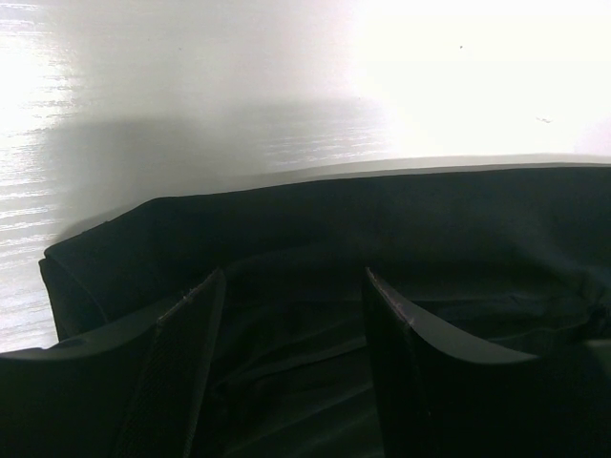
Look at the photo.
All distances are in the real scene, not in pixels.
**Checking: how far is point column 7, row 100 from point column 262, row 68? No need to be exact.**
8 cm

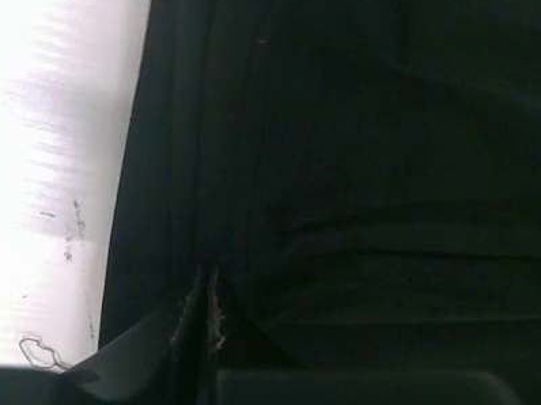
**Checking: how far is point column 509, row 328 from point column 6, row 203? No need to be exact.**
17 cm

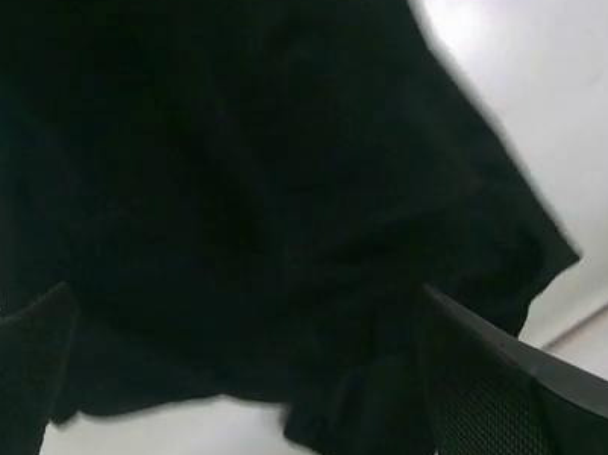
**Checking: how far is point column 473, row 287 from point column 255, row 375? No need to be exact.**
14 cm

